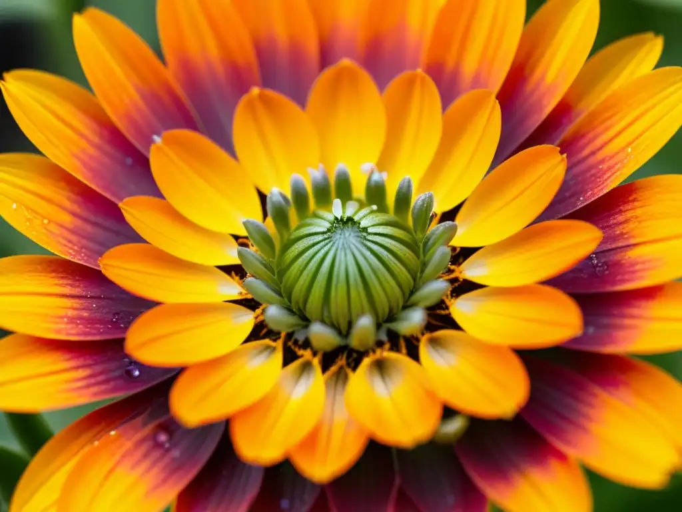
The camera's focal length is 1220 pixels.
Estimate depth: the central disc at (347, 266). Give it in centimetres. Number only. 12.8
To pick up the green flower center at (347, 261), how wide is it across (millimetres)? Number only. 22
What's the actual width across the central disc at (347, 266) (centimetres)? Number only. 1.5
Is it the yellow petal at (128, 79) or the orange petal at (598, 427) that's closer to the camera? orange petal
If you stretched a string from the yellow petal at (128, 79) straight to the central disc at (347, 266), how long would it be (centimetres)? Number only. 3.4
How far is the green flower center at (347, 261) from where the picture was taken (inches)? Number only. 5.0
